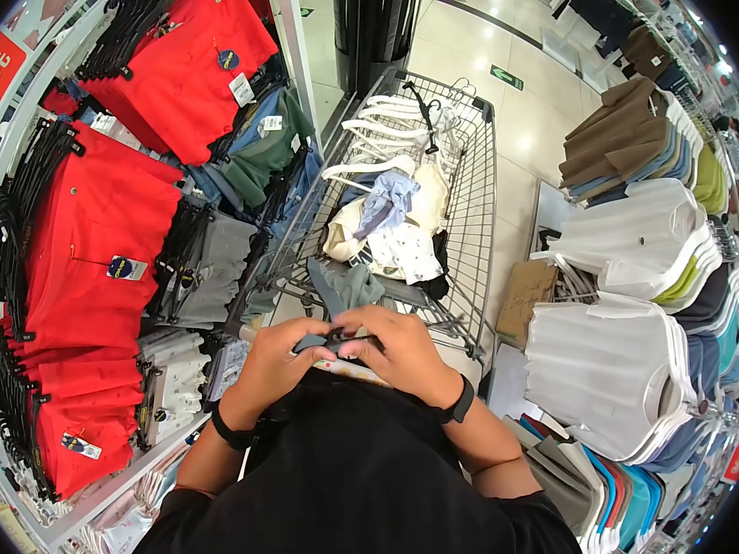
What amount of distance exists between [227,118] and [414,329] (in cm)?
50.9

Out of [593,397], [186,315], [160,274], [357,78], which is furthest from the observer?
[357,78]

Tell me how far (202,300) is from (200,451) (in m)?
0.44

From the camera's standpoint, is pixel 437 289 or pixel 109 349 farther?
pixel 437 289

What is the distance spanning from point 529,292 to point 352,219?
900 mm

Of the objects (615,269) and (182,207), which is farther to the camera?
(615,269)

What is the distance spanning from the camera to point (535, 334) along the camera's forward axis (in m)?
1.01

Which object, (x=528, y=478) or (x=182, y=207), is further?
(x=182, y=207)

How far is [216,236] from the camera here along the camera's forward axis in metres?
0.59

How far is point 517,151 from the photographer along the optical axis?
62.04 inches

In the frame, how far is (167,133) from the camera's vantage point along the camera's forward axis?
1.065 ft

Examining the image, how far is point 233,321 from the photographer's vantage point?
0.44 m

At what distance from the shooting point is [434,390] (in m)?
0.29

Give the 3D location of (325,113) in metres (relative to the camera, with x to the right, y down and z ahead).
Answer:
(-0.252, -0.968, 1.459)

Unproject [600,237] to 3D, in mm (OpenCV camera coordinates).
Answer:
(1191, -200, 1087)

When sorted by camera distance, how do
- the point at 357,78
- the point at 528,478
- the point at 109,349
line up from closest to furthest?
1. the point at 528,478
2. the point at 109,349
3. the point at 357,78

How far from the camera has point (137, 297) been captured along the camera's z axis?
384 millimetres

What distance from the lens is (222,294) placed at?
72.8 centimetres

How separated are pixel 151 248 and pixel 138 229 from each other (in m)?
0.07

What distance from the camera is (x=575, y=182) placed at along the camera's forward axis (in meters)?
1.09

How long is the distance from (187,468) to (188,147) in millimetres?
505

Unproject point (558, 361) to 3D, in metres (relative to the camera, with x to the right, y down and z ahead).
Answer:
(0.687, 0.303, 0.824)

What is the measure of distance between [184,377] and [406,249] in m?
0.74
